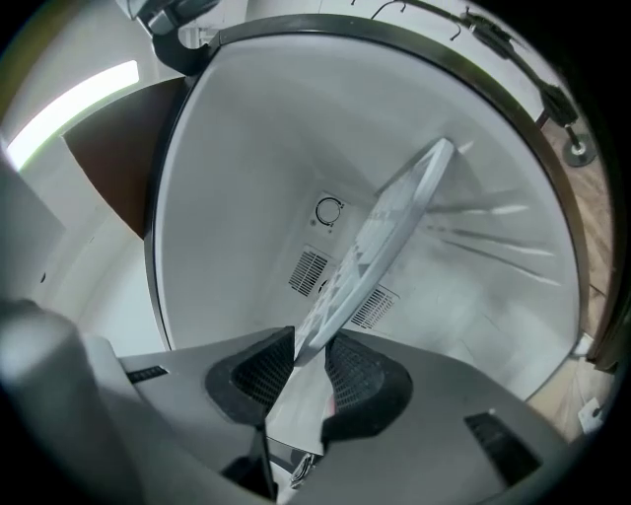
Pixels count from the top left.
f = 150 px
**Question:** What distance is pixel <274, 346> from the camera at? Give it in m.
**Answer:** 0.078 metres.

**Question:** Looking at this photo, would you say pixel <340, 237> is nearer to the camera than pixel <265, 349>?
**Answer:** No.

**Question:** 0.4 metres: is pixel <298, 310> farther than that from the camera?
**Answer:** No.

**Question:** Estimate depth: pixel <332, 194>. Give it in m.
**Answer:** 0.226 metres.

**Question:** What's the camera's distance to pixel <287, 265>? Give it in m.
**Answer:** 0.279 metres.

